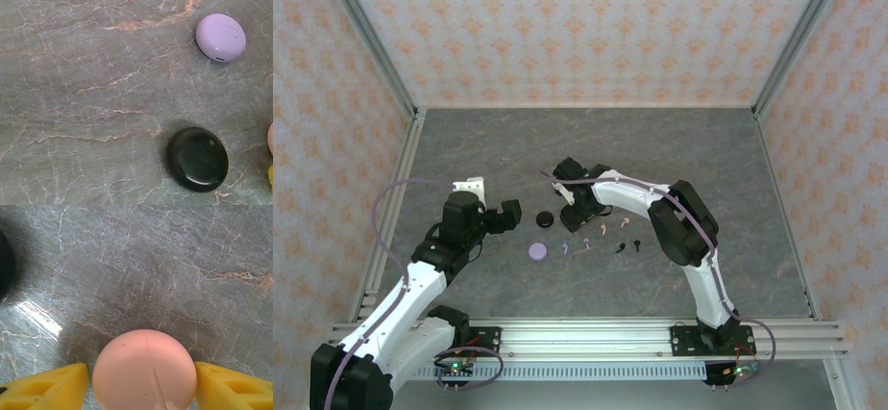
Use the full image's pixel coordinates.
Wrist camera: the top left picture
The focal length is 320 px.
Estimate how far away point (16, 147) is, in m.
0.228
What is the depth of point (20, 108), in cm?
24.1
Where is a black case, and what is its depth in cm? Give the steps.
Location: (197, 158)
Edges: (197, 127), (197, 191)
Apparent size = 191 - 127 = 64 px
Physical size ≈ 4.7 cm
Distance = focal length × physical size / apparent size = 320 × 4.7 / 64 = 23.5 cm
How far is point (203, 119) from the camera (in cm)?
27.6
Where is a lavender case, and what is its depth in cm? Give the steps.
Location: (219, 36)
Edges: (201, 19), (238, 56)
Apparent size = √((238 - 201)² + (56 - 19)²) = 52 px
Physical size ≈ 4.9 cm
Distance = focal length × physical size / apparent size = 320 × 4.9 / 52 = 30.2 cm
